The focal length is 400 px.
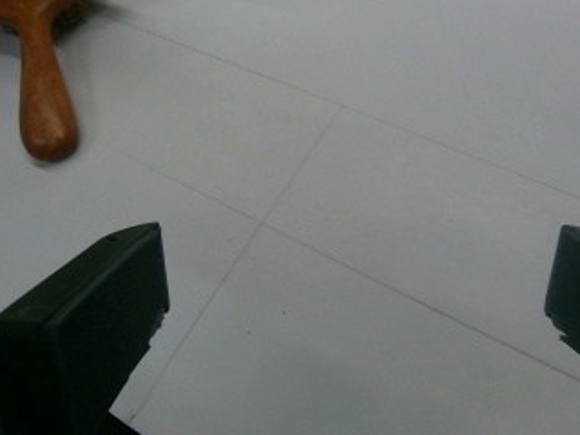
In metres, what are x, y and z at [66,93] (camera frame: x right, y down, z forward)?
(-0.137, -0.076, 0.251)

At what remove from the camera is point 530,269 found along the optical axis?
186 mm

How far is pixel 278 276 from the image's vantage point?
19.7 centimetres

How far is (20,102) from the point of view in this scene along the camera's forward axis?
0.245 metres

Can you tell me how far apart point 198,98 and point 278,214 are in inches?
3.94

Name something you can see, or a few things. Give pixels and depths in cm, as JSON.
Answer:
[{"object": "brush handle", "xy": [46, 104], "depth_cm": 24.1}]

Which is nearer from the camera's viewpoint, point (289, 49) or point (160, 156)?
point (160, 156)

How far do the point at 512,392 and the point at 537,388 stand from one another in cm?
1.1

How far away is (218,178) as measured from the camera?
22.6 centimetres

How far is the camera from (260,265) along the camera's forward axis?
200mm

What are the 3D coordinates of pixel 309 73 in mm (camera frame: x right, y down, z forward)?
(13, -95, 258)

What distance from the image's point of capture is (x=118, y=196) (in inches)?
8.93

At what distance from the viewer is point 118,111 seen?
0.256 meters

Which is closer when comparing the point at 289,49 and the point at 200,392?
the point at 200,392

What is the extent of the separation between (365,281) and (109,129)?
0.592 ft

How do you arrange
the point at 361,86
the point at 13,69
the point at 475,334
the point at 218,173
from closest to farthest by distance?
the point at 475,334 < the point at 218,173 < the point at 361,86 < the point at 13,69

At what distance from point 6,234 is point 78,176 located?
4.7 cm

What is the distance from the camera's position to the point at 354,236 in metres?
0.202
